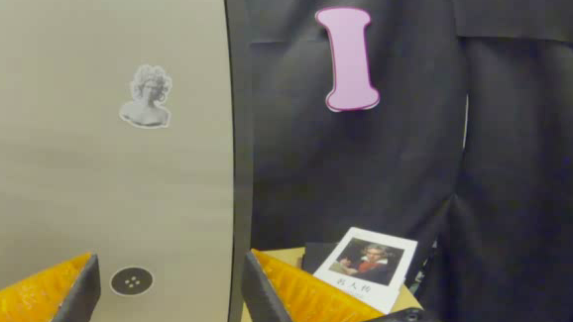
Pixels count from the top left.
the spot at pixel (x=85, y=237) distance to camera (cm): 17.8
farther of the spot at pixel (x=12, y=317) and the spot at pixel (x=146, y=86): spot at pixel (x=146, y=86)
depth of the spot at pixel (x=297, y=297) (cm): 11.5
range to the spot at pixel (x=5, y=138) (cm): 12.9
estimated depth of the spot at pixel (x=10, y=161) (cm): 13.5
